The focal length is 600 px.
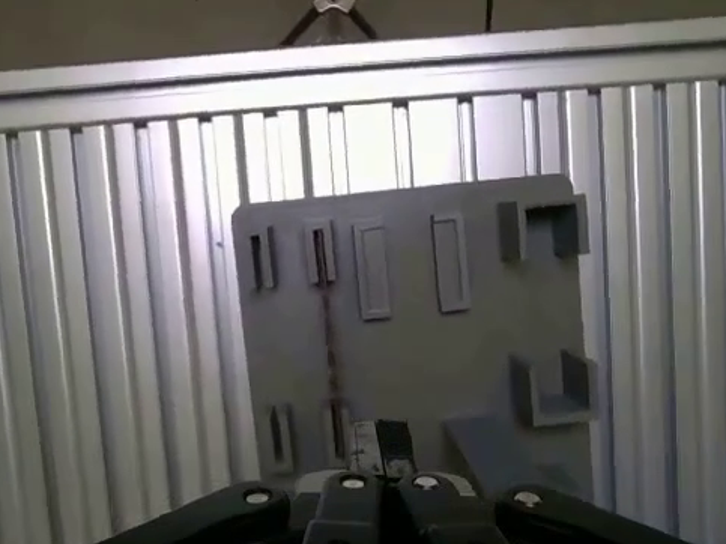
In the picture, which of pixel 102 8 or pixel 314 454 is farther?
pixel 102 8

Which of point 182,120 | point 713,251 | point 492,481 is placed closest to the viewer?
point 492,481

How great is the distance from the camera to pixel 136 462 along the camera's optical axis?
0.364 meters

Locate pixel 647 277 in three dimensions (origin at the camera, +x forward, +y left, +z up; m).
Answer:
(0.377, -0.176, -0.003)

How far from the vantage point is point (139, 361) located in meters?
0.362

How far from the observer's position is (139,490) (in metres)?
0.365

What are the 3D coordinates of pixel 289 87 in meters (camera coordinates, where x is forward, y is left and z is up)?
(0.357, 0.045, 0.111)

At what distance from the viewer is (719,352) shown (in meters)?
0.382

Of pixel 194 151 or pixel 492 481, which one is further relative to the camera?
pixel 194 151

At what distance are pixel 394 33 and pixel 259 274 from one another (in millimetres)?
899

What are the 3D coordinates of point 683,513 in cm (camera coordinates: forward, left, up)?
(38.7, -20.5, -15.5)

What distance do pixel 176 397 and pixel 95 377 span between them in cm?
5.2

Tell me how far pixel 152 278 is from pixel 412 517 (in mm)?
291

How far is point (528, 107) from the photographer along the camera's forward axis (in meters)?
0.369

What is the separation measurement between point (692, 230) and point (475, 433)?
18.7cm

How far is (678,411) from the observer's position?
15.08 inches

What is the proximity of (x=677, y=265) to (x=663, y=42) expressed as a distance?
0.135 metres

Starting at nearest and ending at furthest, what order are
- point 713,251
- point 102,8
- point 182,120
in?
point 182,120, point 713,251, point 102,8

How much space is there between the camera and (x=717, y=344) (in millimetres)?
381

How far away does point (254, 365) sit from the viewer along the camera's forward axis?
35.7cm

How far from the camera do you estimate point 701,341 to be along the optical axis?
0.383 meters

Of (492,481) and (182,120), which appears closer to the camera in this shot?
(492,481)

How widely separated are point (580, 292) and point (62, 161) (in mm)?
326
